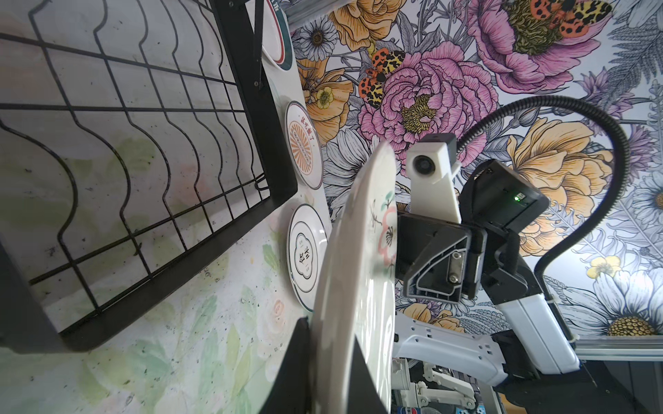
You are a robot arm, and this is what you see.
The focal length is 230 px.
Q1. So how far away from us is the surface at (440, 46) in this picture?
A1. about 24.6 inches

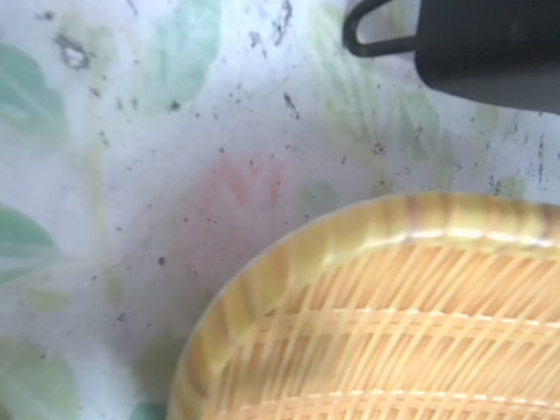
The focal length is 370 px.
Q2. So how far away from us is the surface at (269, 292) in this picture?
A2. about 3.2 inches

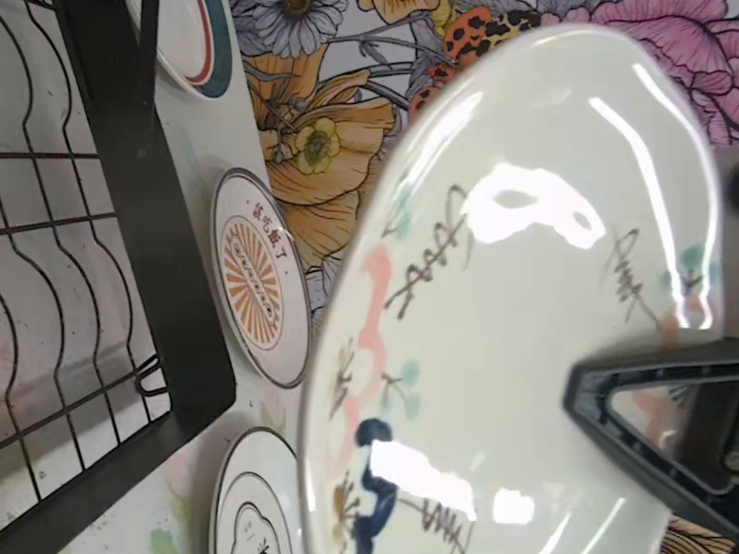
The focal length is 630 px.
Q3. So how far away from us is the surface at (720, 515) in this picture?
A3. about 10.2 inches

